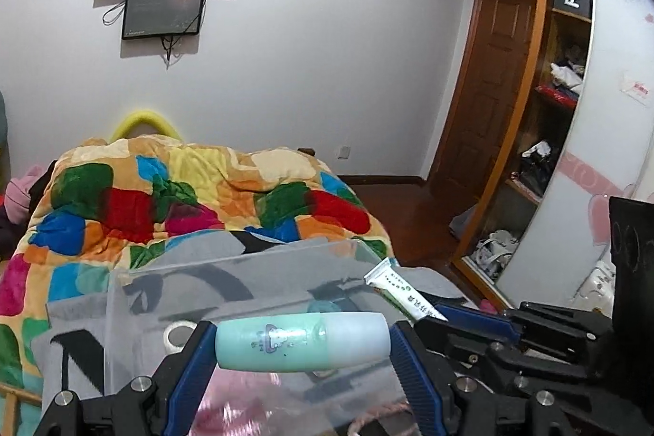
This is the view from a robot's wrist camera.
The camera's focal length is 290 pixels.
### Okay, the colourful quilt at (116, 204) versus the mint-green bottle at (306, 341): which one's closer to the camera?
the mint-green bottle

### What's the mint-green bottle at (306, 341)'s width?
approx. 2.3 cm

